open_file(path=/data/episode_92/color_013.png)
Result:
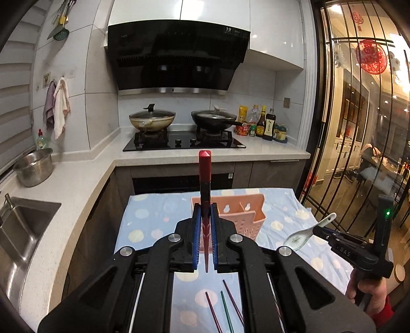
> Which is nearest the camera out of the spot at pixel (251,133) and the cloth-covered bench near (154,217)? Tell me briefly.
Should be the cloth-covered bench near (154,217).
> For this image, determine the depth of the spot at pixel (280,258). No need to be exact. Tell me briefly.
Depth: 0.05m.
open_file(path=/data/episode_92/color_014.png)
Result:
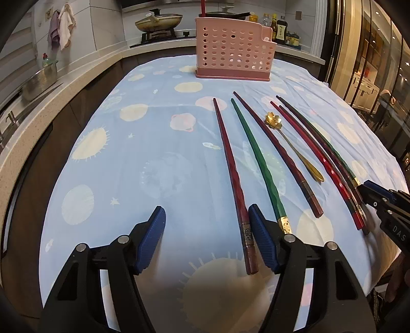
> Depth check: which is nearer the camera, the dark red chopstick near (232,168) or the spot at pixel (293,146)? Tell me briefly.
The dark red chopstick near (232,168) is nearer.
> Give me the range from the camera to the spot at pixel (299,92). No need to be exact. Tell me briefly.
Roughly 0.29m from the viewpoint.
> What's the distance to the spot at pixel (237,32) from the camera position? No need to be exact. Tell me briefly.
Around 0.23m.
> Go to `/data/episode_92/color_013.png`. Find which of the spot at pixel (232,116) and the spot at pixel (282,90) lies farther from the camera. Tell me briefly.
The more distant is the spot at pixel (282,90).
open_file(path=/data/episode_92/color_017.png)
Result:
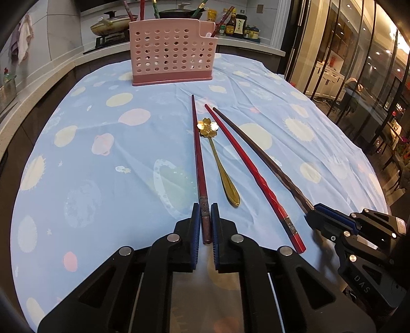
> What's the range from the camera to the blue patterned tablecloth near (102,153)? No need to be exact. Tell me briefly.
Approximately 0.16m.
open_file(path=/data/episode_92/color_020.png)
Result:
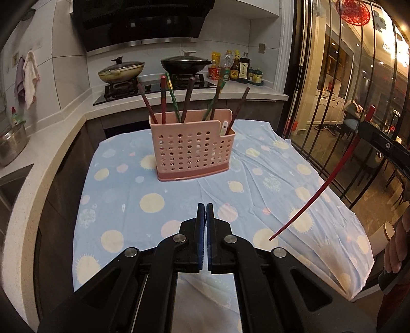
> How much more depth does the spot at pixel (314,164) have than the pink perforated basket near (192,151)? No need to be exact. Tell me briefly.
It's 0.62m deeper.
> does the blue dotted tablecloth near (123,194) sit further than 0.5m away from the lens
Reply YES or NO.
NO
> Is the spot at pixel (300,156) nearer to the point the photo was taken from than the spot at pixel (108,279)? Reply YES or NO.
NO
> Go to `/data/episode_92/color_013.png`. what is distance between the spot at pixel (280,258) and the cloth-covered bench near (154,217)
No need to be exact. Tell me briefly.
Just about 0.47m.
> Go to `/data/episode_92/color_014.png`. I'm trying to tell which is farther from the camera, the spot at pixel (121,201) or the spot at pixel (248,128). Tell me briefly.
The spot at pixel (248,128) lies farther out.
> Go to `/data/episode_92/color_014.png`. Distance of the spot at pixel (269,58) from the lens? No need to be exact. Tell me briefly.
0.29m.
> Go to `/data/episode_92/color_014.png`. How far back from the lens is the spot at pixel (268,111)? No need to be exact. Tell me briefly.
I'd say 0.22m.
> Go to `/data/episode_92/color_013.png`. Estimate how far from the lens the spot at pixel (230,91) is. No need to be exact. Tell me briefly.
Maybe 1.27m.
